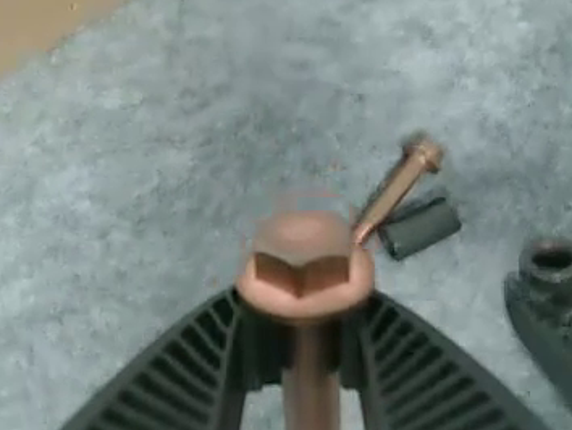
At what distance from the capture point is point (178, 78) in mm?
279

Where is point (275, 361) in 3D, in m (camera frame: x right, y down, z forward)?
(-0.002, 0.024, 0.125)

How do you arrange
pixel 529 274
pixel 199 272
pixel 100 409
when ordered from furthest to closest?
1. pixel 199 272
2. pixel 529 274
3. pixel 100 409

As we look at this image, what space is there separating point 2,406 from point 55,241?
58mm

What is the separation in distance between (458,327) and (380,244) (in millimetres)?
47

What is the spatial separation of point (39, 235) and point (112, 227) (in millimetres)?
25

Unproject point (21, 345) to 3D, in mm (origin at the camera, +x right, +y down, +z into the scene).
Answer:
(-91, 45, 266)

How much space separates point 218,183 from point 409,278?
8.6cm

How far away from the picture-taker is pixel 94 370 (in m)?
0.271

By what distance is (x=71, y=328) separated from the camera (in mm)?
270

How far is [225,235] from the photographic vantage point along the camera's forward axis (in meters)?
0.282

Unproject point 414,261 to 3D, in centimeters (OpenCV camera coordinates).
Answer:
(5.2, 1.9, 29.7)

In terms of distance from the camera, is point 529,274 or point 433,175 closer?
point 529,274

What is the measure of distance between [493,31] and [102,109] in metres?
0.164

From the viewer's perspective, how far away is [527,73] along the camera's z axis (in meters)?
0.308

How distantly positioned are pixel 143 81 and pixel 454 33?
130 millimetres

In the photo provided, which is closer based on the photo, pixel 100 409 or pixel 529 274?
pixel 100 409

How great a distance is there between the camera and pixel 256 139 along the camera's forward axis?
0.934 feet

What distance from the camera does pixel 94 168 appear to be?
272 mm

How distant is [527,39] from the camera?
0.308 m

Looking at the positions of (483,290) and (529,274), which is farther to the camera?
(483,290)

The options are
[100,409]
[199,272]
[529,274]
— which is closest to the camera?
[100,409]

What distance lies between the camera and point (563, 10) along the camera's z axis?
1.023ft
